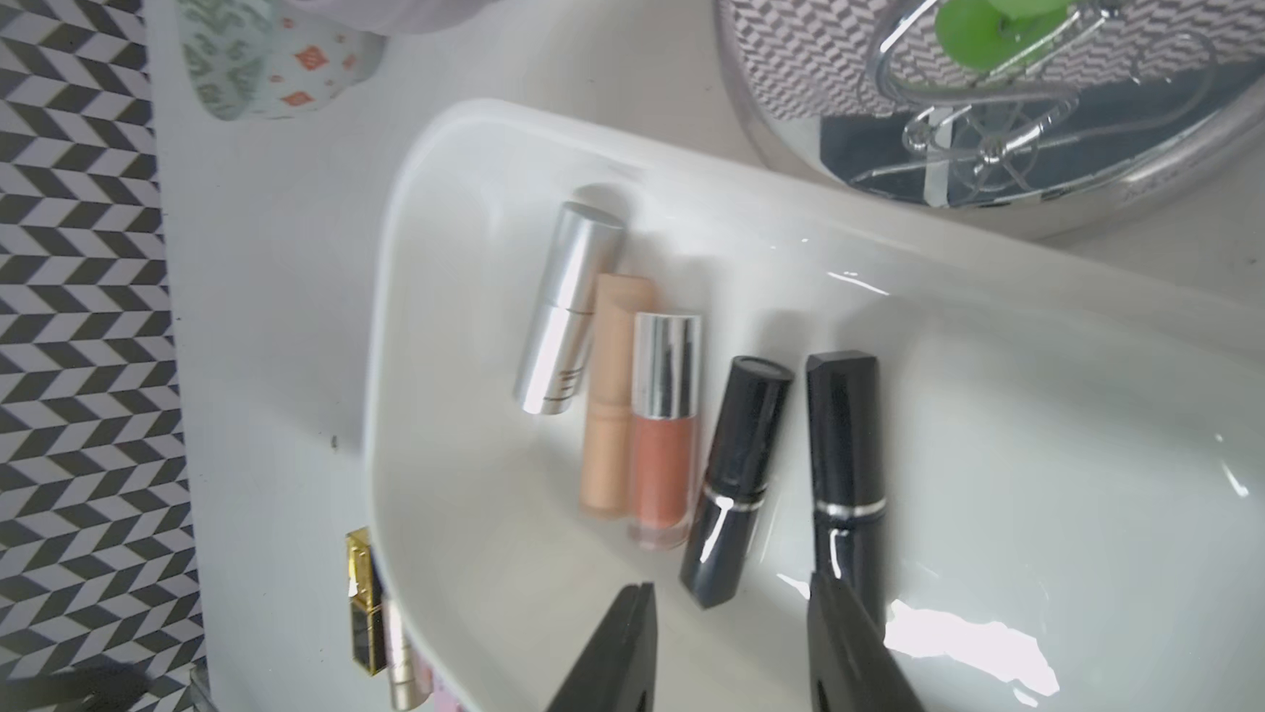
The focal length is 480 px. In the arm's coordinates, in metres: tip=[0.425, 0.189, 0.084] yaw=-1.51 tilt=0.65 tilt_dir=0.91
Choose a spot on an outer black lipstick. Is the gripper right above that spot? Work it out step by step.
Outer black lipstick: at (842, 440)
Spot straight below the gripper: (803, 511)
Offset right in the image ≈ 0.011 m
Offset up in the image ≈ 0.021 m
Image right, in the arm's axes = (cos(yaw), sin(yaw)) = (cos(-1.51), sin(-1.51)) = (0.061, -0.998)
Image up, in the arm's axes = (-sin(yaw), cos(yaw)) = (0.998, 0.061)
Move = offset right × image right + offset up × image up = 0.011 × (0.061, -0.998) + 0.021 × (0.998, 0.061) = (0.022, -0.010) m
Target = tip + move = (0.425, 0.189) + (0.022, -0.010) = (0.447, 0.179) m
Distance to move = √(0.022² + (-0.010)²) = 0.024 m
Lined up (within 0.02 m)? 0.024 ≥ 0.02, so no
